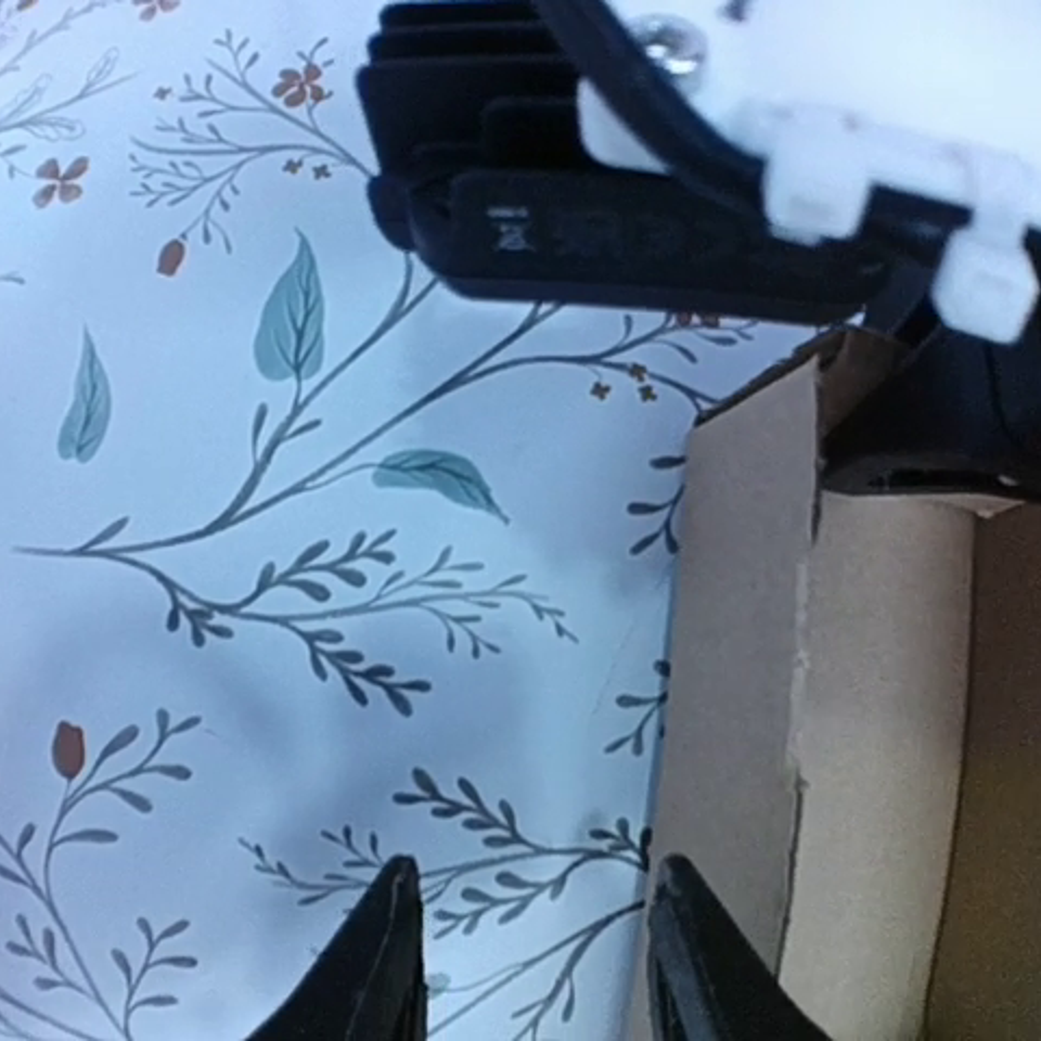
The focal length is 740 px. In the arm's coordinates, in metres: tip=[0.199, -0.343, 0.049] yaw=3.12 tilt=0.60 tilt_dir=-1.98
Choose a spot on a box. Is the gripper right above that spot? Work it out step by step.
Box: pixel (959, 814)
Where the gripper would land: (478, 805)
Offset right in the picture ≈ 0.112 m
Offset up in the picture ≈ -0.014 m
Picture right, in the arm's axes = (cos(yaw), sin(yaw)) = (cos(3.12), sin(3.12)) = (-1.000, 0.022)
Picture up, in the arm's axes = (-sin(yaw), cos(yaw)) = (-0.022, -1.000)
Move = offset right * picture right + offset up * picture up = 0.112 * (-1.000, 0.022) + (-0.014) * (-0.022, -1.000) = (-0.112, 0.016) m
Goal = tip + move = (0.199, -0.343) + (-0.112, 0.016) = (0.087, -0.327) m
Distance to move = sqrt((-0.112)^2 + 0.016^2) = 0.113 m
Lined up (within 0.02 m)? 0.113 >= 0.02, so no
